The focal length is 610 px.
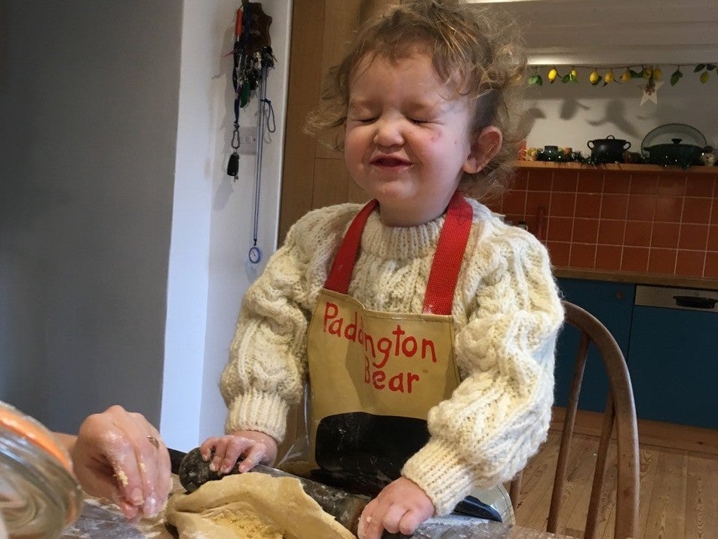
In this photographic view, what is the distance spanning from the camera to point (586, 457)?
285cm

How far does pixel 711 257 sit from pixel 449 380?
3.35 metres

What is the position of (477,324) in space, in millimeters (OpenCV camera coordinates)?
(120, 55, 618)

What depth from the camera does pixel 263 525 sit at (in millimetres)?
543

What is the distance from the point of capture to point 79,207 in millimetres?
1813

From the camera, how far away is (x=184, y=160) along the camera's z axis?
171 centimetres

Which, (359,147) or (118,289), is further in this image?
(118,289)

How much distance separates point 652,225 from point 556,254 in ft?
1.80

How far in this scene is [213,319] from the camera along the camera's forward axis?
6.26 feet

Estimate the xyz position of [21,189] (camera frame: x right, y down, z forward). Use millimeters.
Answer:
(-1052, -248, 1903)

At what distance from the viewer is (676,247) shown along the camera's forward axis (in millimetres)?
3492

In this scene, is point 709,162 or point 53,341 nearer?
point 53,341

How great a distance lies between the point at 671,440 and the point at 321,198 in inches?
93.1

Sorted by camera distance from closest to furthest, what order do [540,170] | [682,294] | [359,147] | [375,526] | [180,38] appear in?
[375,526] < [359,147] < [180,38] < [682,294] < [540,170]

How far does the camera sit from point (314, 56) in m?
1.79

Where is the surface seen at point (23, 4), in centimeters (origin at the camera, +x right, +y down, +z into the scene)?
(-102, -80, 186)

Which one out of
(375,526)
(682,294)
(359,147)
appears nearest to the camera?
(375,526)

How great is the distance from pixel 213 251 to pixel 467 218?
1.29 m

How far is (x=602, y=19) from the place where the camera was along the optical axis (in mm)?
2865

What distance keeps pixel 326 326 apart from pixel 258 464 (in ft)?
0.62

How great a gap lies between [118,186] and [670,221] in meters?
3.02

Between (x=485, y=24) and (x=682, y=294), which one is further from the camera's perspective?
(x=682, y=294)

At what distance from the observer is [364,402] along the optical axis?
73 centimetres
